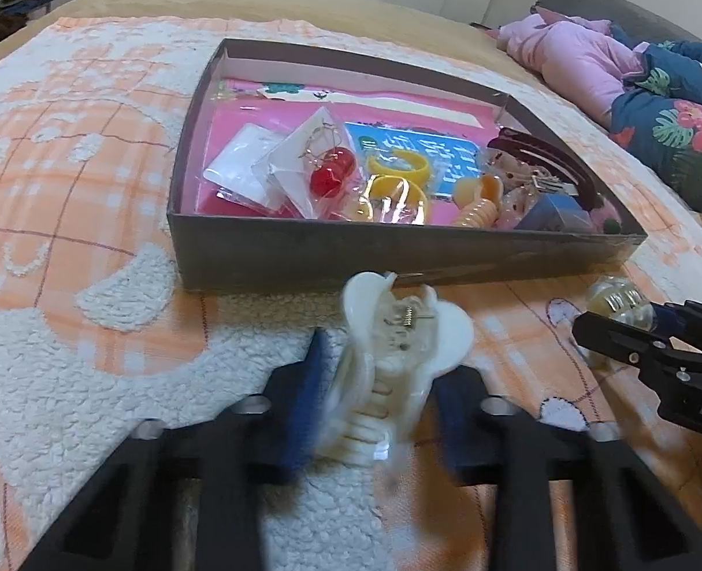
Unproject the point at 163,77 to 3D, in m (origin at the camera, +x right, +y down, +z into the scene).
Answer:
(-0.164, -0.171, 0.233)

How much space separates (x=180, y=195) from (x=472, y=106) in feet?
1.049

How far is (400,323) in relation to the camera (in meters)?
0.104

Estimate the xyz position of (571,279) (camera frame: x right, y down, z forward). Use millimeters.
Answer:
(140, -1, 197)

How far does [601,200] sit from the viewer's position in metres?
0.212

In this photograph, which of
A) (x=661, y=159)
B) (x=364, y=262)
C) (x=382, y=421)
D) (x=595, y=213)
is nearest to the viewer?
(x=382, y=421)

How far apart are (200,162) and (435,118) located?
0.734ft

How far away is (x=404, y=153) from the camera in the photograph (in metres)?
0.209

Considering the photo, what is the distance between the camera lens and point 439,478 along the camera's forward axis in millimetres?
100

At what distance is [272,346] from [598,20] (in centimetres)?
206.2

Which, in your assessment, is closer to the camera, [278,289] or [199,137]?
[278,289]

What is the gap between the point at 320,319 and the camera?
137 mm

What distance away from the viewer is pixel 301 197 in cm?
15.8

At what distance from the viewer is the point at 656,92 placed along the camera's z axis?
495 millimetres

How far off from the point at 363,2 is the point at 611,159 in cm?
106.3

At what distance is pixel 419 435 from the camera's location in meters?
0.109

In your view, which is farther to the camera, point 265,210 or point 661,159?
point 661,159

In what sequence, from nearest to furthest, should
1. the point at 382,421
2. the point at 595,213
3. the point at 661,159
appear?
the point at 382,421 → the point at 595,213 → the point at 661,159

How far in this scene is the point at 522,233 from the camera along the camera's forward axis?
0.144 metres

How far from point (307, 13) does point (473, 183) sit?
2.069 ft

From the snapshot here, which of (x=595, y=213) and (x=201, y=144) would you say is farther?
(x=595, y=213)

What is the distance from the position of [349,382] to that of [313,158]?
113 mm

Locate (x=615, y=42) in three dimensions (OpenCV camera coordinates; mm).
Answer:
(700, -634, 581)
